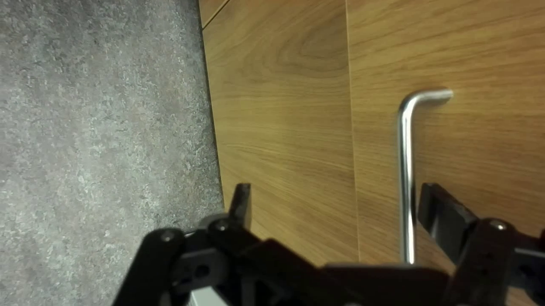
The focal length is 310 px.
distance camera the point at (472,228)
Roughly is fine. Answer: It's roughly 0.12 metres from the lens.
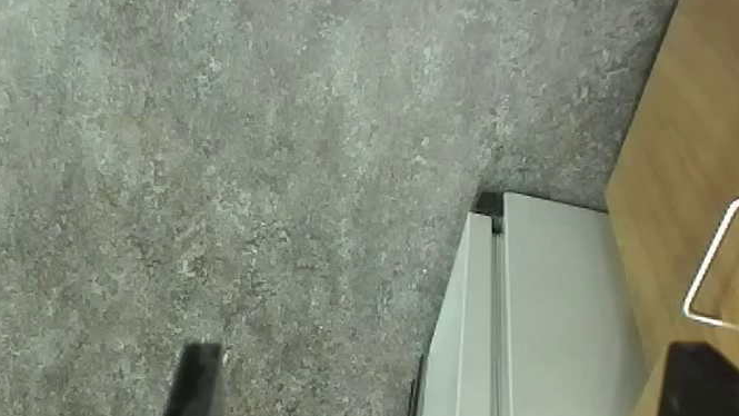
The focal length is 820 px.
distance camera the point at (707,130)
Roughly is fine. Answer: It's roughly 0.89 metres from the lens.
